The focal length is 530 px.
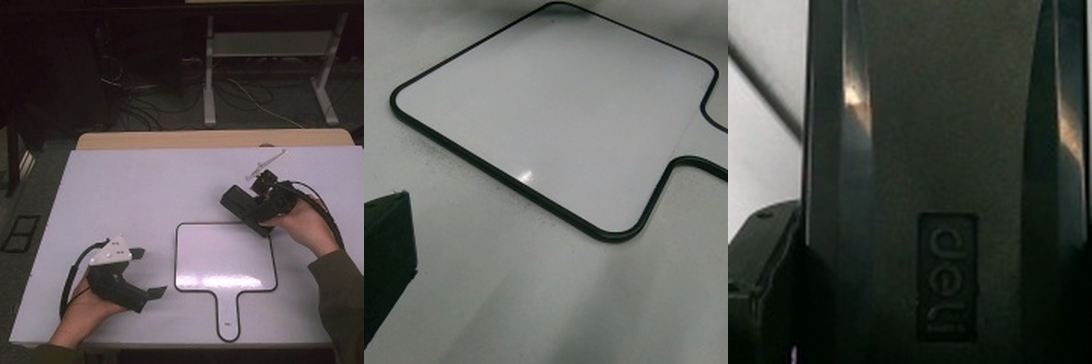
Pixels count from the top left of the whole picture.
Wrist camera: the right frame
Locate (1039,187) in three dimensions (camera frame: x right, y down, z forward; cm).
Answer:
(1.9, 0.1, 7.9)

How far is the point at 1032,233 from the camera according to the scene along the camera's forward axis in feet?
0.255

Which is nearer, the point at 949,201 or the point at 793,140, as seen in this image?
the point at 949,201

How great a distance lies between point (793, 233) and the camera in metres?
0.080

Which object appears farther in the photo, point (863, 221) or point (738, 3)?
point (738, 3)

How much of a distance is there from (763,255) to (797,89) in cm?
10.5

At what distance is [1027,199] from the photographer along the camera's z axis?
3.10 inches

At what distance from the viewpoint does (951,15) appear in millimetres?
83

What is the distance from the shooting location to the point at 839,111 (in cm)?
8.0

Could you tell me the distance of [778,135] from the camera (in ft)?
0.522

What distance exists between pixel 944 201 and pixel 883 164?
1.0cm

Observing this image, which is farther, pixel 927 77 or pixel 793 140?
pixel 793 140

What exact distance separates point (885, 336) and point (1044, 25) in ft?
0.172

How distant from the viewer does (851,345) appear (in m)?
0.073

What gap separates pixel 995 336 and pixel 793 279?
0.097 feet

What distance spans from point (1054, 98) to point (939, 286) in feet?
0.109

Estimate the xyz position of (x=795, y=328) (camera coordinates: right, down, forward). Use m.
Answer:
(-0.016, 0.021, 0.074)

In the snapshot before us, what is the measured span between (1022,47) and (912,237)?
3.4 centimetres

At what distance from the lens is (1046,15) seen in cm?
8.4

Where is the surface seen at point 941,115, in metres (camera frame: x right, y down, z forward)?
(0.005, -0.010, 0.080)

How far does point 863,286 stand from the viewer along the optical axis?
0.244 ft
